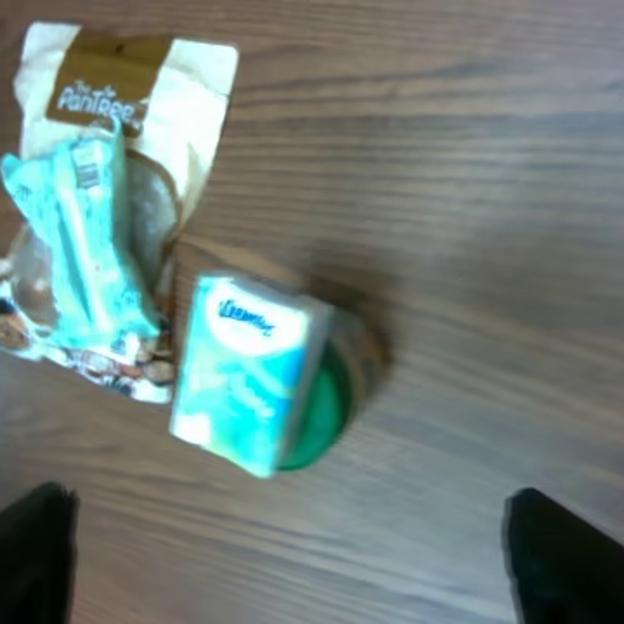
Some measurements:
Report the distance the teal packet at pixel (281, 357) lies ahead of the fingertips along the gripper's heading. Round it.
12 centimeters more.
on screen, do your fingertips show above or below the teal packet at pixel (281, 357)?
In the 2D image, the fingertips are below the teal packet at pixel (281, 357).
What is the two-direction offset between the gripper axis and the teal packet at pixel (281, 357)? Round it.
It's 1 centimeter left and 4 centimeters down in the gripper's frame.
